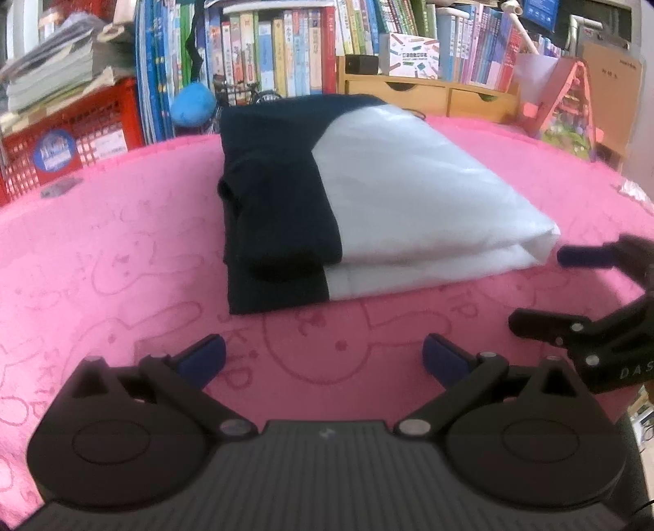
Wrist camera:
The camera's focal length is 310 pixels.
How far back from the lens is pixel (245, 226)?
A. 12.4 inches
B. 6.1 inches
C. 25.5 inches
D. 3.0 inches

B

am i right that pixel (293, 273) is further from camera than pixel (271, 74)
A. No
B. Yes

A

If I'm looking through this camera, how far away is pixel (424, 239)?
A. 6.5 inches
B. 1.8 inches
C. 3.4 inches
D. 12.3 inches

A

How far is it from pixel (424, 239) over to pixel (271, 74)?
A. 12.5 inches
B. 29.3 inches
C. 19.1 inches

C

Given pixel (129, 266) and pixel (120, 65), return the one closer to the camera.
A. pixel (120, 65)
B. pixel (129, 266)

B

distance from camera to pixel (266, 233)?
A. 6.0 inches
B. 10.0 inches
C. 16.7 inches
D. 27.7 inches

A

